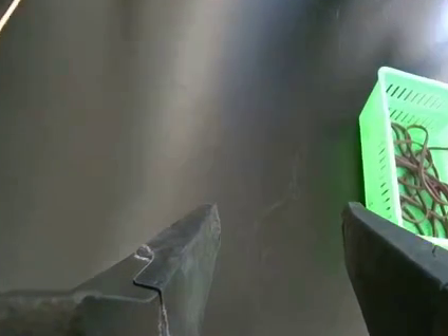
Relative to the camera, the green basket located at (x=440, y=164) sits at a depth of 0.306 m.
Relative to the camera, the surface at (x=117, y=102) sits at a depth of 0.282 m.
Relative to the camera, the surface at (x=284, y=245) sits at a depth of 0.256 m.
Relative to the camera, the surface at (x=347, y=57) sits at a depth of 0.361 m.
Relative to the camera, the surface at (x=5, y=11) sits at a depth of 0.301 m.
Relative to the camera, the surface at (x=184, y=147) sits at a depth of 0.276 m.
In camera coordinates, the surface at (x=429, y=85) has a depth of 0.285 m.
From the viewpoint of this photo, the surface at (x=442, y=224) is 0.284 m away.
